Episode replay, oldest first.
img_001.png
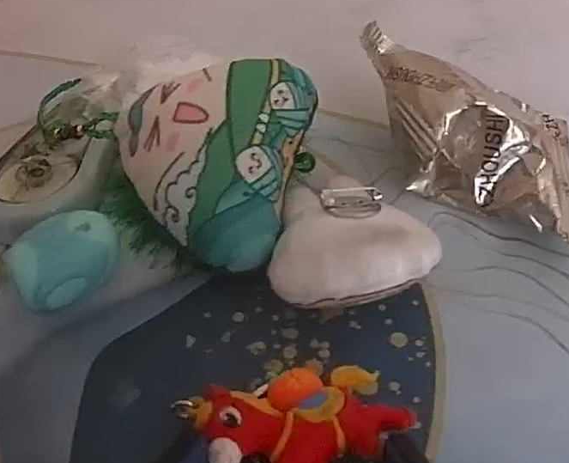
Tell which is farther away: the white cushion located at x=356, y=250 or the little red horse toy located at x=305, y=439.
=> the white cushion
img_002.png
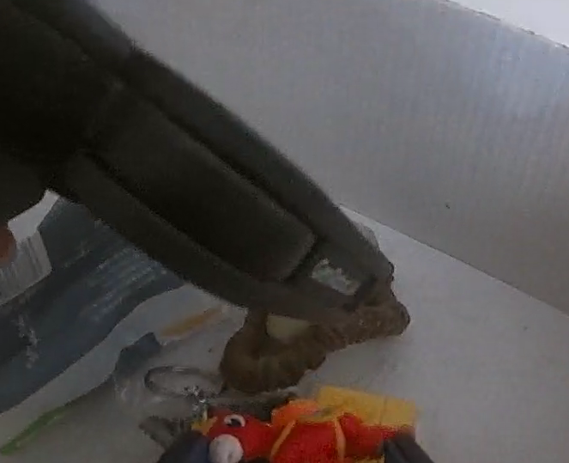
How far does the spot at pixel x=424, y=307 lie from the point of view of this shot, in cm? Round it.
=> approximately 24cm
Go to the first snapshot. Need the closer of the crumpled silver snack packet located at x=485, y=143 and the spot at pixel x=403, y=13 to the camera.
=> the crumpled silver snack packet located at x=485, y=143
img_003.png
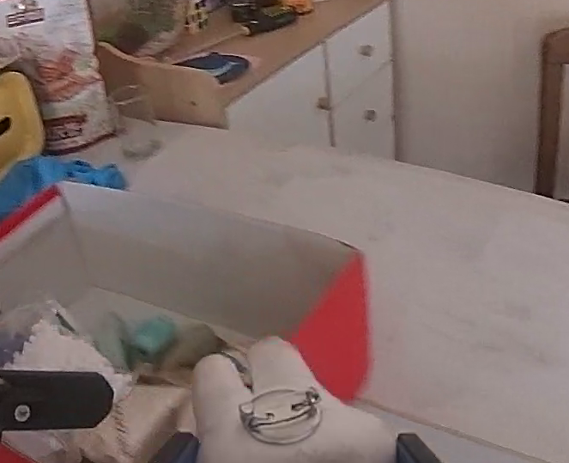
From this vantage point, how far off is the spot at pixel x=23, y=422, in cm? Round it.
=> approximately 17cm
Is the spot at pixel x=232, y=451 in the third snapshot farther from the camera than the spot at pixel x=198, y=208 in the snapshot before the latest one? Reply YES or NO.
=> YES
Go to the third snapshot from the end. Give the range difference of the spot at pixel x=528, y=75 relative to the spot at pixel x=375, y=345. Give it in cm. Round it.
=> approximately 12cm
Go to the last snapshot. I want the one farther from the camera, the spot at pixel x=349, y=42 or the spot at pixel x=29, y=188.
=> the spot at pixel x=349, y=42
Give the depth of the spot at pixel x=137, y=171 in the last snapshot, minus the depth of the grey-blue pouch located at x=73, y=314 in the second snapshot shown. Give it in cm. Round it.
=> 54cm
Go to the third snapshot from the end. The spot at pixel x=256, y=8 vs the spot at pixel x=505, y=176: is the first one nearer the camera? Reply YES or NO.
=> NO
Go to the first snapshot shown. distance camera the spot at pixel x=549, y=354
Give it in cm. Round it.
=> approximately 19cm
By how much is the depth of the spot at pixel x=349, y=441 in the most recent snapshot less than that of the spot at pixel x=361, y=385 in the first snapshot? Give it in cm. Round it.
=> 5cm
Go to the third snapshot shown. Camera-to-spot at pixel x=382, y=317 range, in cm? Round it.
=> approximately 49cm
